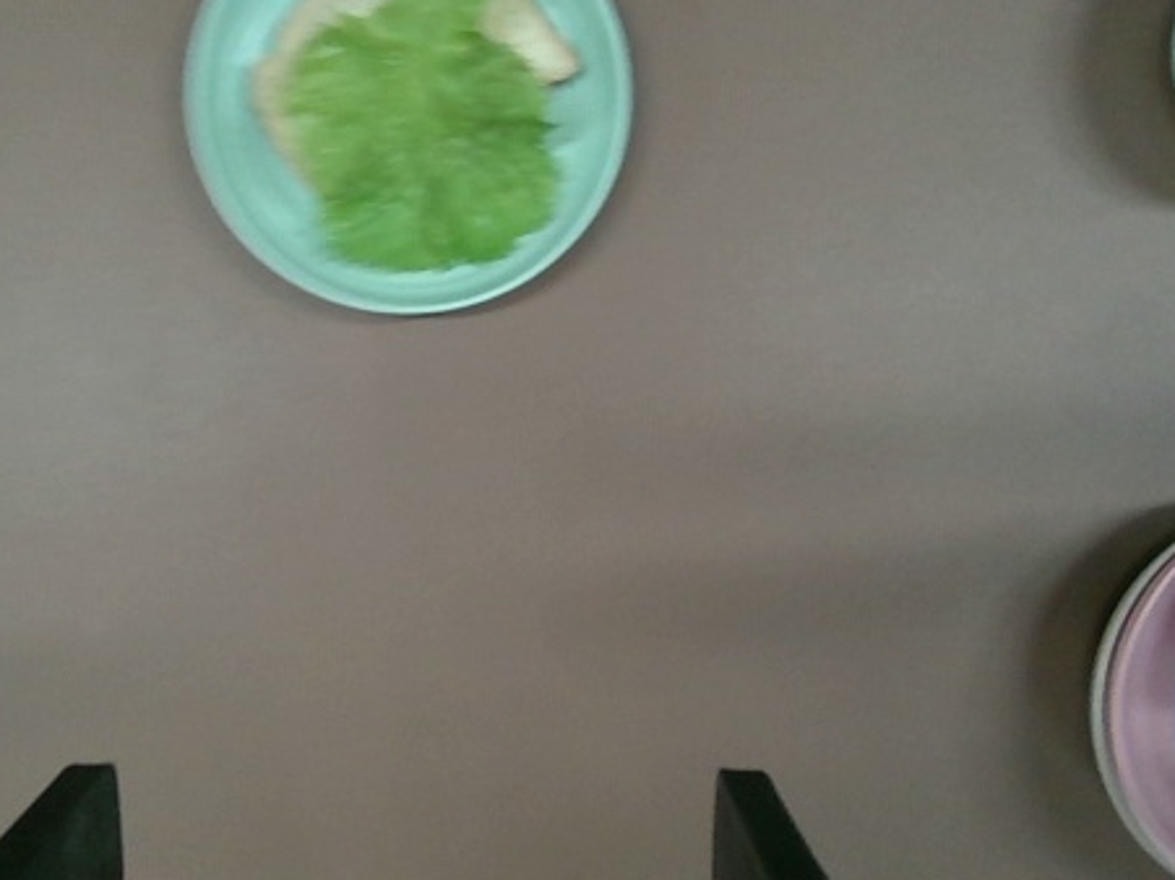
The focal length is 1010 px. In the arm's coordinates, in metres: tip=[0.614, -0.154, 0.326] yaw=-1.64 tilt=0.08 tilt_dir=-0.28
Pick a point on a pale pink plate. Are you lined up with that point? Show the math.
Pale pink plate: pixel (1145, 712)
Going straight down, the gripper lands at: (449, 570)
Offset right in the image ≈ 0.312 m
Offset up in the image ≈ -0.065 m
Image right, in the arm's axes = (cos(yaw), sin(yaw)) = (cos(-1.64), sin(-1.64)) = (-0.069, -0.998)
Image up, in the arm's axes = (-sin(yaw), cos(yaw)) = (0.998, -0.069)
Move = offset right × image right + offset up × image up = 0.312 × (-0.069, -0.998) + (-0.065) × (0.998, -0.069) = (-0.086, -0.307) m
New position = tip + move = (0.614, -0.154) + (-0.086, -0.307) = (0.528, -0.461) m
Length of the move = √((-0.086)² + (-0.307)²) = 0.319 m
Lined up (within 0.02 m)? 0.319 ≥ 0.02, so no
